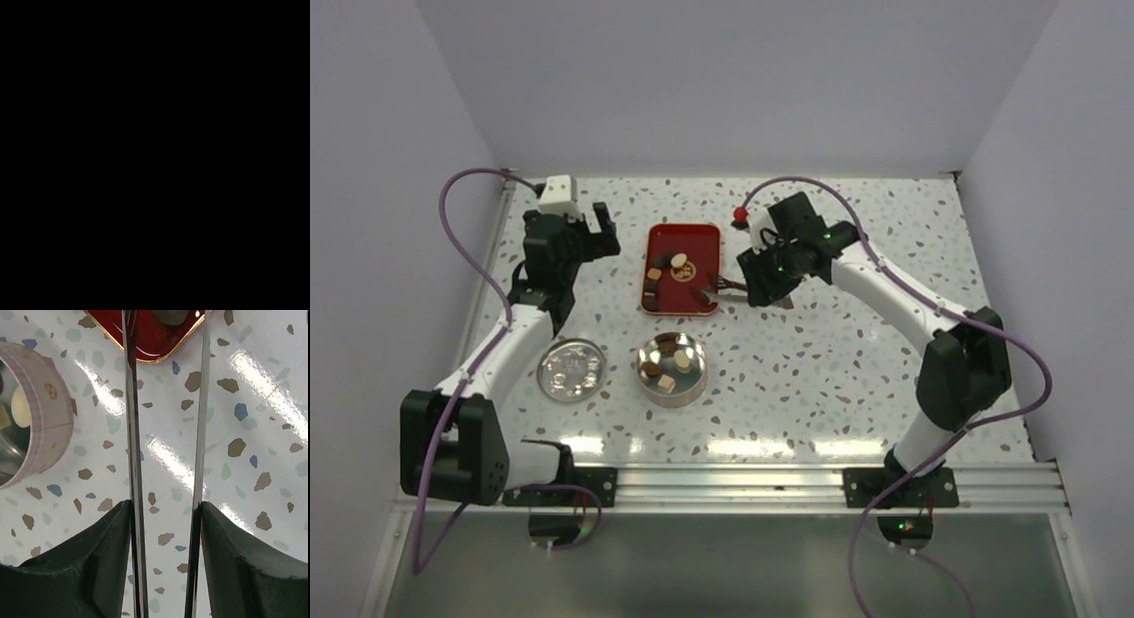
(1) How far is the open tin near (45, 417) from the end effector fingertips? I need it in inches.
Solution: about 6.0 inches
